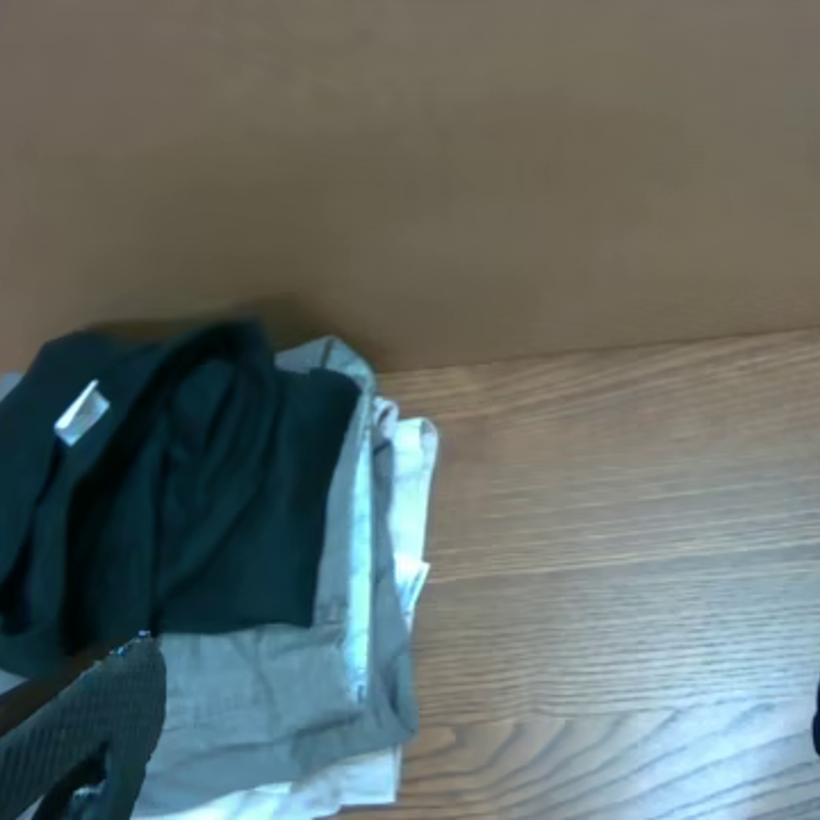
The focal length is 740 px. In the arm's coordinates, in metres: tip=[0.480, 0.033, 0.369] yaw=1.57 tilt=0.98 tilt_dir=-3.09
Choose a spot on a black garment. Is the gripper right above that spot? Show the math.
Black garment: at (144, 527)
Spot straight below the gripper: (541, 798)
Offset right in the picture ≈ -0.192 m
Offset up in the picture ≈ 0.114 m
Picture right, in the arm's axes = (cos(yaw), sin(yaw)) = (cos(1.57), sin(1.57)) = (0.001, 1.000)
Picture up, in the arm's axes = (-sin(yaw), cos(yaw)) = (-1.000, 0.001)
Move = offset right * picture right + offset up * picture up = -0.192 * (0.001, 1.000) + 0.114 * (-1.000, 0.001) = (-0.114, -0.192) m
New position = tip + move = (0.480, 0.033) + (-0.114, -0.192) = (0.366, -0.159) m
Distance to move = sqrt((-0.114)^2 + (-0.192)^2) = 0.223 m
Lined up (within 0.02 m)? 0.223 >= 0.02, so no
